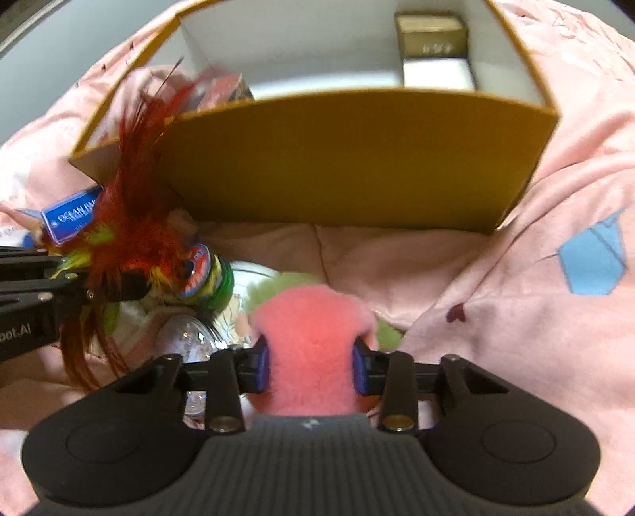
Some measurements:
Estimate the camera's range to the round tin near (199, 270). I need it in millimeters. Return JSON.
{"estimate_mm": 160}
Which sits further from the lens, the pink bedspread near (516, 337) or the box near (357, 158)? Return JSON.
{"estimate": "box"}
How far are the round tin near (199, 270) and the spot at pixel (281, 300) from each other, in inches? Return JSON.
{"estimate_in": 2.3}
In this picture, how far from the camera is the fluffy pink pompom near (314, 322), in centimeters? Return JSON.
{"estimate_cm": 12.3}
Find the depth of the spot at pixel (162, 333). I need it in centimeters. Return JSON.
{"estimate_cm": 18.0}
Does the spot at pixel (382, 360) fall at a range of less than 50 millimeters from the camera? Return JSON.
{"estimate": false}
